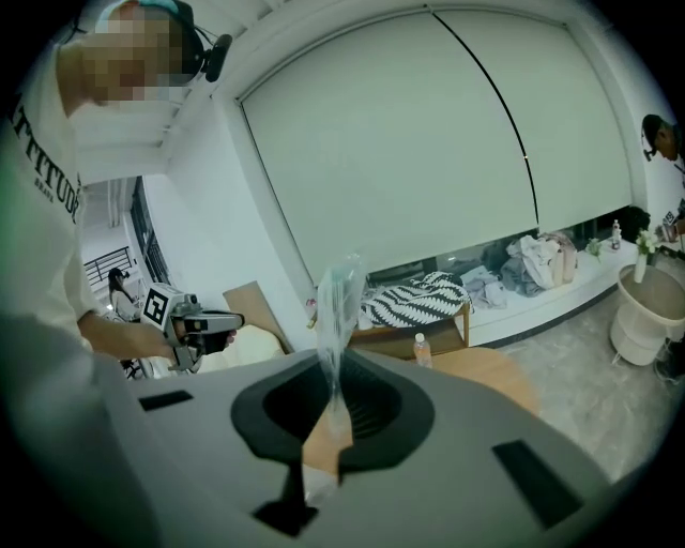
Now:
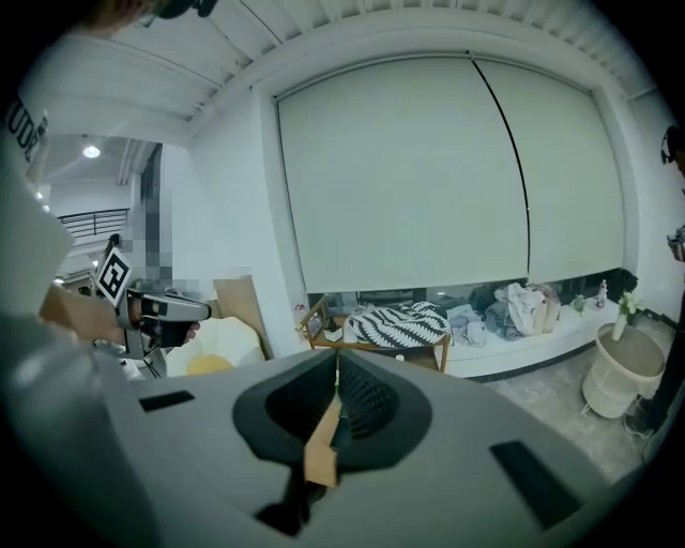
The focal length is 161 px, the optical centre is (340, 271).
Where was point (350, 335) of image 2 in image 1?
[364, 321]
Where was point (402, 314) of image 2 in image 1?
[415, 289]
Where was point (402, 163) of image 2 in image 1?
[383, 131]
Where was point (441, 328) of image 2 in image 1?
[458, 297]
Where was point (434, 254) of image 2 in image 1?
[436, 220]
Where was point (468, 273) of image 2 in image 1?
[476, 233]
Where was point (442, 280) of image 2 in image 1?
[450, 246]
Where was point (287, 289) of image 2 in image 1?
[294, 287]
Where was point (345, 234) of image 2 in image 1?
[339, 219]
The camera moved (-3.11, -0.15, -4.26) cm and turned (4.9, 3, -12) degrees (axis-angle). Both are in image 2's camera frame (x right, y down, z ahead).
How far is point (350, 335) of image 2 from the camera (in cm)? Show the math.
Match in image 1: (364, 321)
Lens distortion: small
Without the rotation = (364, 321) rotated by (-4.9, -3, 12) degrees = (343, 339)
Disparity in x = 343 - 350 = -7 px, too small to triangulate
Depth by eye ≈ 81.8 cm
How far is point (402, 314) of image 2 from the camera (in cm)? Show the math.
Match in image 1: (415, 289)
Lens distortion: small
Without the rotation = (415, 289) rotated by (-4.9, -3, 12) degrees = (399, 317)
Disparity in x = 399 - 402 = -3 px, too small to triangulate
Depth by eye ≈ 83.9 cm
